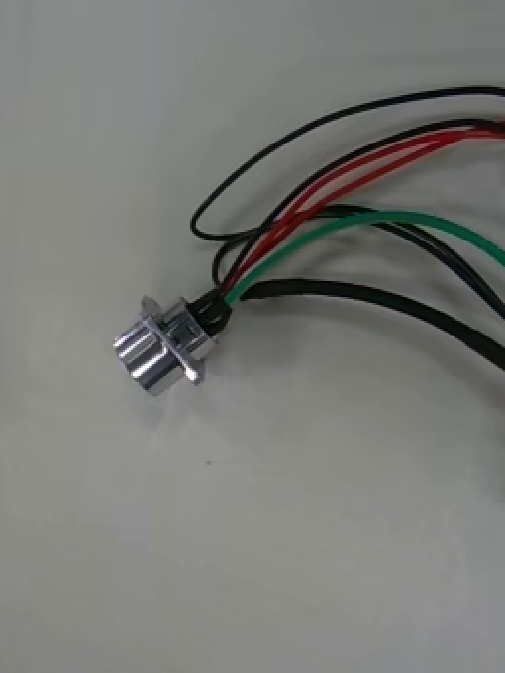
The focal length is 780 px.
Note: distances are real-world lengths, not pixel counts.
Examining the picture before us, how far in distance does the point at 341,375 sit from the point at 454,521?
0.06 metres

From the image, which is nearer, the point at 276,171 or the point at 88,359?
the point at 276,171

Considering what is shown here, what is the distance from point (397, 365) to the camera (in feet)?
0.86

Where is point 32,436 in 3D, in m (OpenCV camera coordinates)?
(-0.100, 0.045, 0.344)

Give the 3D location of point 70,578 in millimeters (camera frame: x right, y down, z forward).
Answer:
(-81, 108, 335)

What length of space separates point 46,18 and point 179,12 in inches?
2.77

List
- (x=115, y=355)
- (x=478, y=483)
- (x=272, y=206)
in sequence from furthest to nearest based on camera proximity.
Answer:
(x=115, y=355) > (x=272, y=206) > (x=478, y=483)

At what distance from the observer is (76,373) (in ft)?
1.08

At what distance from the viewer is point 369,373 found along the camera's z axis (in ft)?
0.87

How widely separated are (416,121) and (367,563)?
0.482 ft

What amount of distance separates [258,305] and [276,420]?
1.66 inches

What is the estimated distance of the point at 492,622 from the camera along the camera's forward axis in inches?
9.76

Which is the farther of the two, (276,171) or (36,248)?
(36,248)

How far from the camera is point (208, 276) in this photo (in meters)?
0.29

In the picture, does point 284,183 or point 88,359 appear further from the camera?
point 88,359

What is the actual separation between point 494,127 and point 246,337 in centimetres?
10.8

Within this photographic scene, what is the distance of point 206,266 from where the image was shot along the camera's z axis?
29.6cm

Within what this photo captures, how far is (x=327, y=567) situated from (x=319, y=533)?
12 mm

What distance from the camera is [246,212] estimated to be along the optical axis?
0.942 feet

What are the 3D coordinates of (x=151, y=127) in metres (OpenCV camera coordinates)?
(-0.040, -0.082, 0.307)

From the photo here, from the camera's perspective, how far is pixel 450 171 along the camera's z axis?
0.25 m

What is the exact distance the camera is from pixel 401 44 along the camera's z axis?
0.26 meters

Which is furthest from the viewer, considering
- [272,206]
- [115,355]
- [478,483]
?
[115,355]
